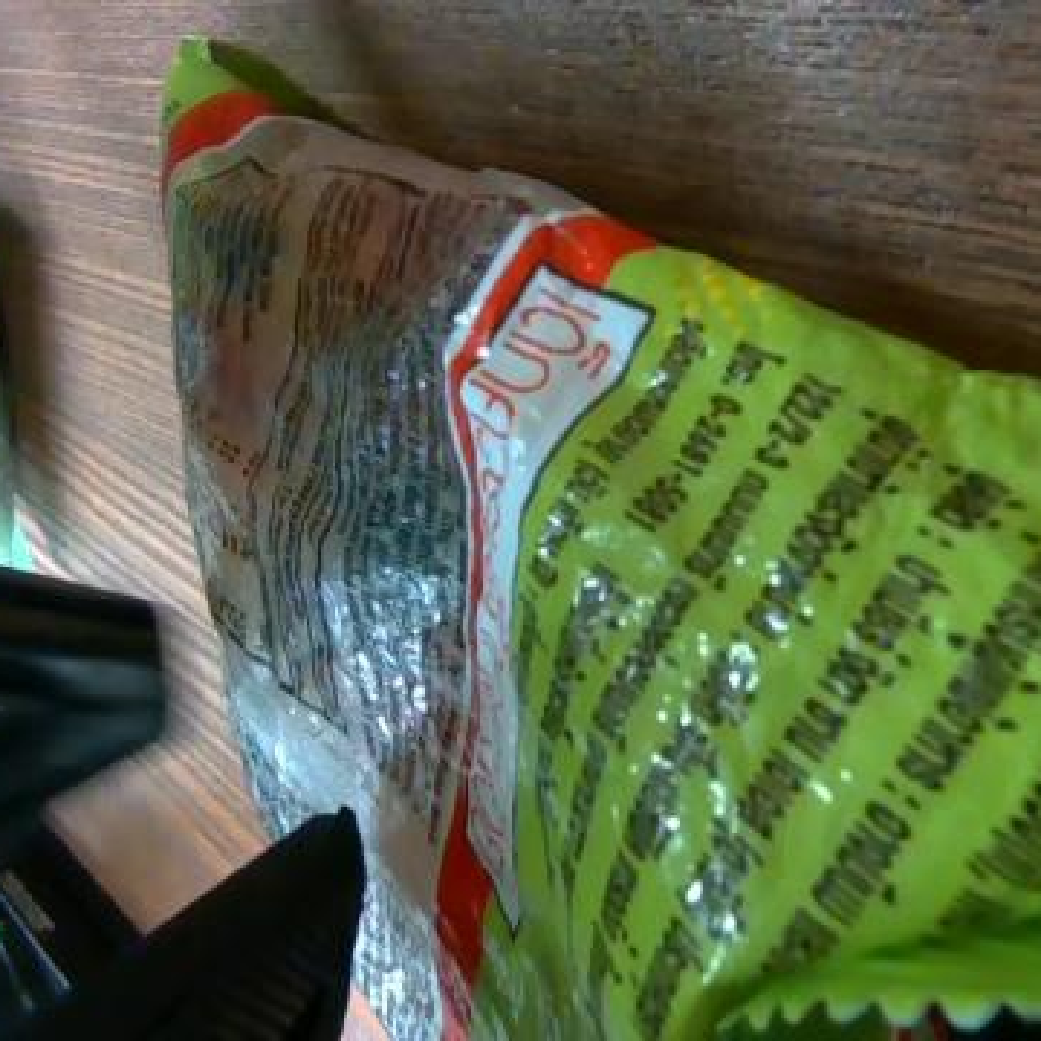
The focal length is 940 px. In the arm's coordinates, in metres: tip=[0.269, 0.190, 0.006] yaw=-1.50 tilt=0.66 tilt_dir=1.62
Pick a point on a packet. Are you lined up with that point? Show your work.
Packet: at (845, 689)
Where the gripper would land, going straight down: (645, 862)
Offset right in the picture ≈ 0.022 m
Offset up in the picture ≈ 0.034 m
Picture right, in the arm's axes = (cos(yaw), sin(yaw)) = (cos(-1.50), sin(-1.50)) = (0.071, -0.997)
Picture up, in the arm's axes = (-sin(yaw), cos(yaw)) = (0.997, 0.071)
Move = offset right × picture right + offset up × picture up = 0.022 × (0.071, -0.997) + 0.034 × (0.997, 0.071) = (0.035, -0.020) m
Goal = tip + move = (0.269, 0.190) + (0.035, -0.020) = (0.304, 0.170) m
Distance to move = √(0.035² + (-0.020)²) = 0.040 m
Lined up (within 0.02 m)? 0.040 ≥ 0.02, so no
